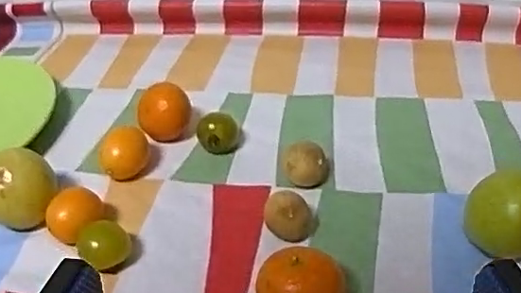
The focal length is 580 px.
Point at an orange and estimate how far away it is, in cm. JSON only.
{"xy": [303, 287], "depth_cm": 25.7}
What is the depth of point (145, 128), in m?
0.40
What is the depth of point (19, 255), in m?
0.31
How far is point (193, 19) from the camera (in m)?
0.56
